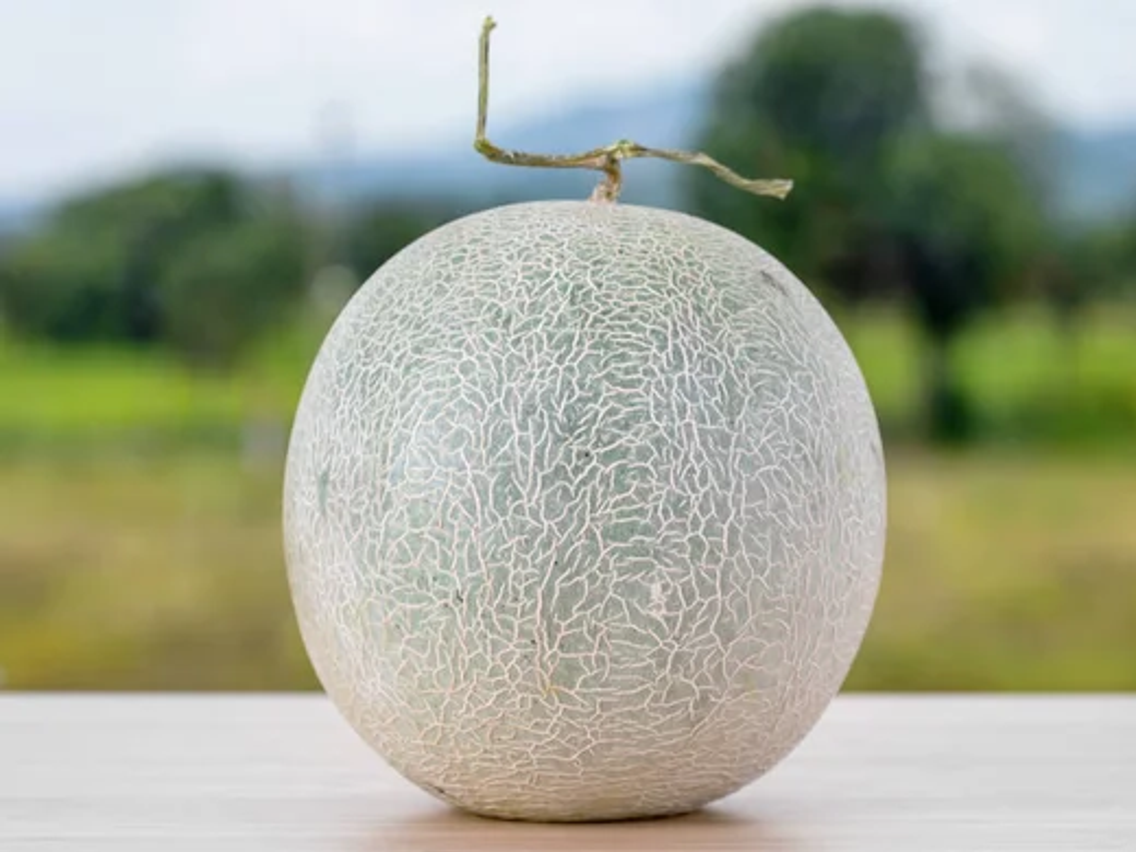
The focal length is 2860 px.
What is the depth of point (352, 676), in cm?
70.2
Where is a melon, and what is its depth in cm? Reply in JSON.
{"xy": [582, 510], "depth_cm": 67.2}
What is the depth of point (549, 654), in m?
0.675
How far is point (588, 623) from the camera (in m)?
0.673
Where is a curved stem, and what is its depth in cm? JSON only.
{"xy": [601, 154], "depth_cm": 73.8}
